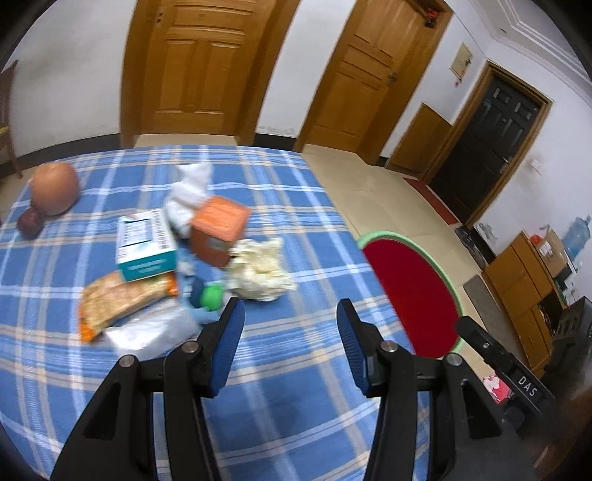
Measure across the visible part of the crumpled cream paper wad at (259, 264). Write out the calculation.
Physical span ≈ 5.1 cm
Opposite edges: (259, 241), (261, 301)
Span in pixels = sqrt((261 - 259)^2 + (301 - 241)^2) = 60 px
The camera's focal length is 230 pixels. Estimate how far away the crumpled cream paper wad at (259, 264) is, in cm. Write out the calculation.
Distance from the camera = focal length * physical span / span in pixels = 230 * 5.1 / 60 = 19.6 cm
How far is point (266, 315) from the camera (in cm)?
19.7
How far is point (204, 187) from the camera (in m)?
0.212
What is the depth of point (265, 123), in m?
1.469
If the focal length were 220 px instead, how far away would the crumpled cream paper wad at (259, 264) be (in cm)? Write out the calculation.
Distance from the camera = focal length * physical span / span in pixels = 220 * 5.1 / 60 = 18.7 cm
